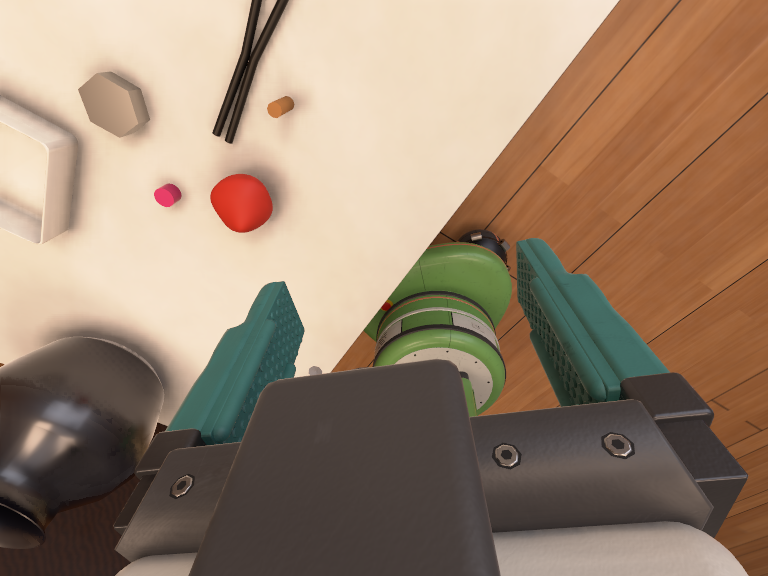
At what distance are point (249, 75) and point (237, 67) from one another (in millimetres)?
14

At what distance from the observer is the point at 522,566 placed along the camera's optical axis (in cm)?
4.9

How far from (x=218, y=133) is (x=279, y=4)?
0.158m

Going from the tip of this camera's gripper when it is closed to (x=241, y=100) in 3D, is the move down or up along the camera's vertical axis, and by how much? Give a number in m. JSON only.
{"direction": "up", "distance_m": 0.218}

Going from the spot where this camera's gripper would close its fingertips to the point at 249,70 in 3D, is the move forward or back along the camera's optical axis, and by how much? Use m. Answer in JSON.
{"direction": "forward", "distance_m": 0.254}

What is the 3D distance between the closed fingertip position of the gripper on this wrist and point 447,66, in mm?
352

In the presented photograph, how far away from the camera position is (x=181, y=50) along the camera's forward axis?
415 millimetres

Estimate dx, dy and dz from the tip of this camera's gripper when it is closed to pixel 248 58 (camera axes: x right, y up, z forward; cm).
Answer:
(-15.7, 25.3, 25.1)

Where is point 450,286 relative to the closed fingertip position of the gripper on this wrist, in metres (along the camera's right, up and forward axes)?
(0.204, 0.005, 1.021)

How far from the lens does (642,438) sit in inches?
2.39

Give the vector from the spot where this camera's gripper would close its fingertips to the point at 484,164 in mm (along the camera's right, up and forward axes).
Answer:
(117, 154, 302)

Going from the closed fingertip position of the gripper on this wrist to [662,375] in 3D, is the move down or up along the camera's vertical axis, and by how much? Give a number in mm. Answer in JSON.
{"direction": "down", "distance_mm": 18}

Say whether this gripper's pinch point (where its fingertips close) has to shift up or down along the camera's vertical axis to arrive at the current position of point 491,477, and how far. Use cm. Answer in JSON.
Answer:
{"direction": "down", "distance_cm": 3.0}

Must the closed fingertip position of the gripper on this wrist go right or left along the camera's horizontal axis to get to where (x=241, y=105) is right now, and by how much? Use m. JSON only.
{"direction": "left", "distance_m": 0.174}

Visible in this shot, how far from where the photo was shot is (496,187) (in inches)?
49.40

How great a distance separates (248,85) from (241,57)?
2.7 centimetres

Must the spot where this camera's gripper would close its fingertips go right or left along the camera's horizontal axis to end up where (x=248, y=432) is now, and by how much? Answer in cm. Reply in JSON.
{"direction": "left", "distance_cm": 2.6}

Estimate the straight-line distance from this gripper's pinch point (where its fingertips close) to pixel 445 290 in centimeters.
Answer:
104.8

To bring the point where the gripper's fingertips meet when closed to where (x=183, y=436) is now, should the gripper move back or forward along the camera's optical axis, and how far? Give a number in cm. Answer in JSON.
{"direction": "back", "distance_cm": 6.5}

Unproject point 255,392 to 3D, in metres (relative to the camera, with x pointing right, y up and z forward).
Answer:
(-0.041, -0.034, 0.119)
